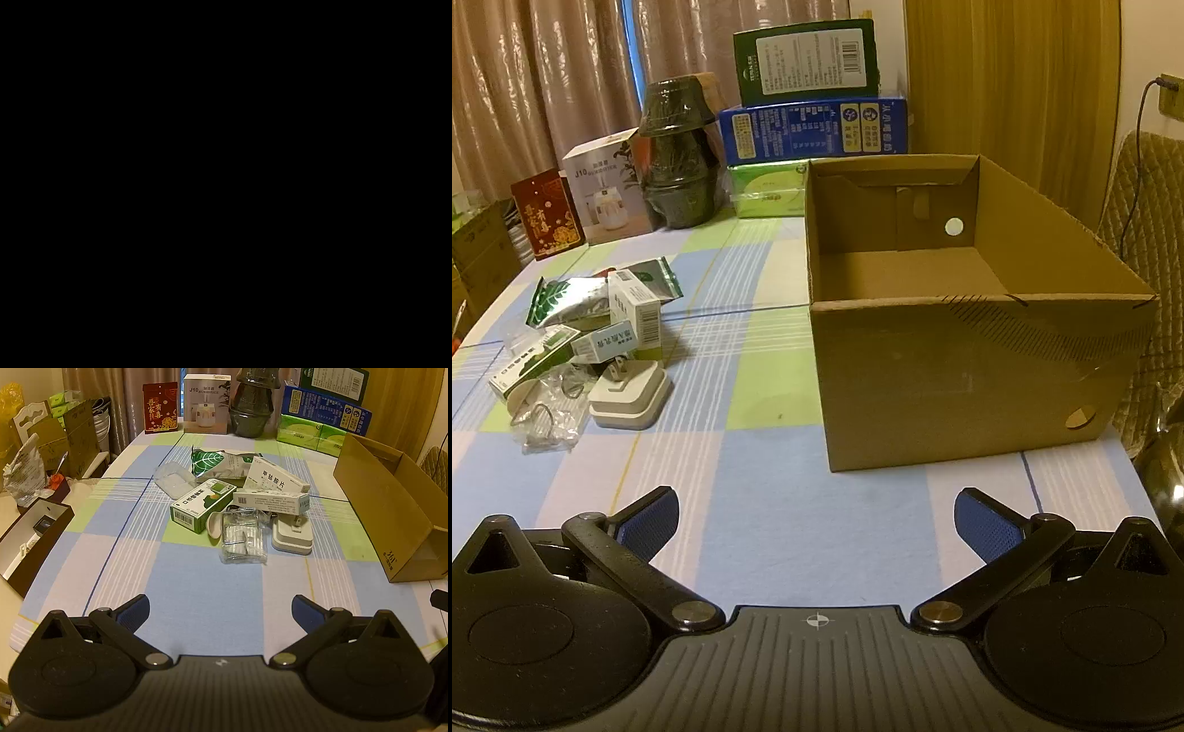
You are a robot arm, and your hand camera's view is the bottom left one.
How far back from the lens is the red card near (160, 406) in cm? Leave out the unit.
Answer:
51.7
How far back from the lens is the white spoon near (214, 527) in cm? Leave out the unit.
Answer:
32.2
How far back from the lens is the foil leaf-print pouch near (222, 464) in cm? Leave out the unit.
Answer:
38.8
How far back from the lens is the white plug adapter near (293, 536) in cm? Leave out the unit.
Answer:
30.2
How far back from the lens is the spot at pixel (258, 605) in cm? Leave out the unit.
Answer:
25.8
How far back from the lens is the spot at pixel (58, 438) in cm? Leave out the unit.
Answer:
74.4
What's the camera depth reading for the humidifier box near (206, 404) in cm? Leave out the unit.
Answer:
52.1
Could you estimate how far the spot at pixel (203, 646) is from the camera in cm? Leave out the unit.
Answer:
22.0
